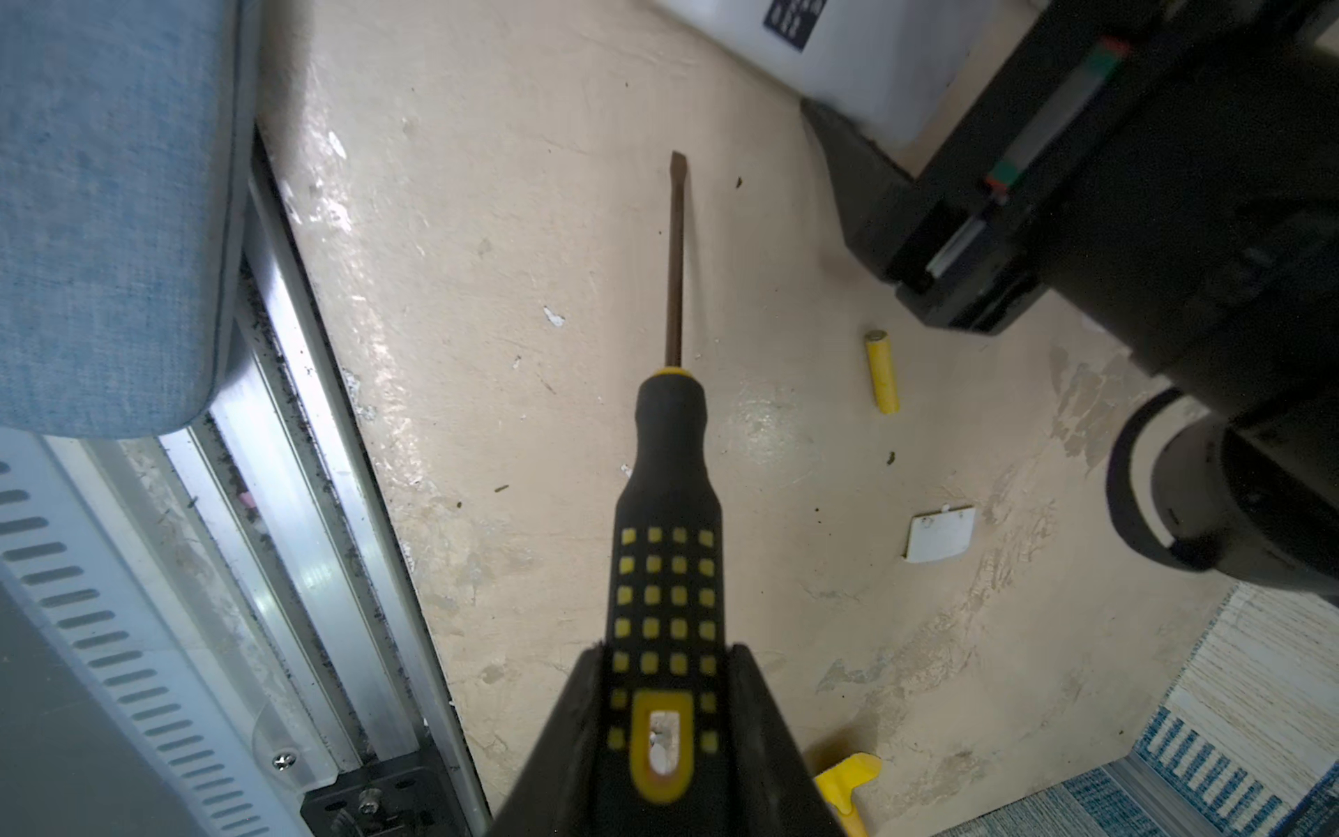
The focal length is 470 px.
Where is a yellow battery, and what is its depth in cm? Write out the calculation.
Pixel: (876, 341)
Opposite edges: (875, 330), (888, 414)
Size in pixels = √((888 - 875)² + (414 - 330)²) = 85 px
Physical size ≈ 4.4 cm
Depth = focal length · physical size / size in pixels = 470 · 4.4 / 85 = 24.3 cm
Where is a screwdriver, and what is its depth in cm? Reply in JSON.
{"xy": [662, 751], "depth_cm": 6.5}
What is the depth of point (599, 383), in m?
0.210
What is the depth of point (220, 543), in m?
0.195
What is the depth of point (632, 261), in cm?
19.3
